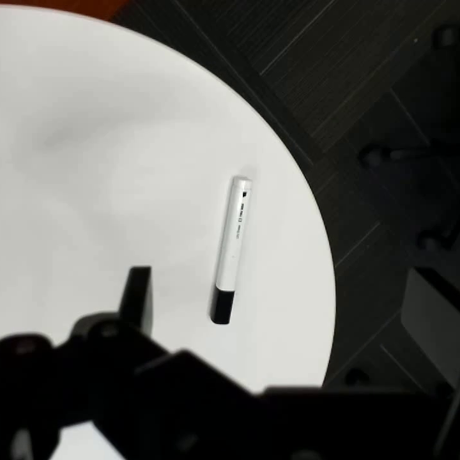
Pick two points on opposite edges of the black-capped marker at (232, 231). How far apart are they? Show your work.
Physical span: about 14.1 cm
Opposite edges: (218, 324), (241, 176)
Apparent span = sqrt((241 - 218)^2 + (324 - 176)^2) = 150 px
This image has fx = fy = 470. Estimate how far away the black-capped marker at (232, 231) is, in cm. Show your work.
Distance = focal length * physical span / apparent span = 470 * 14.1 / 150 = 44.2 cm
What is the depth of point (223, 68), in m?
1.120
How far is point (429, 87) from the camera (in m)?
1.276
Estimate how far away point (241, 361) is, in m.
0.481
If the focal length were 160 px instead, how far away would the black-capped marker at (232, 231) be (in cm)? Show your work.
Distance = focal length * physical span / apparent span = 160 * 14.1 / 150 = 15.0 cm
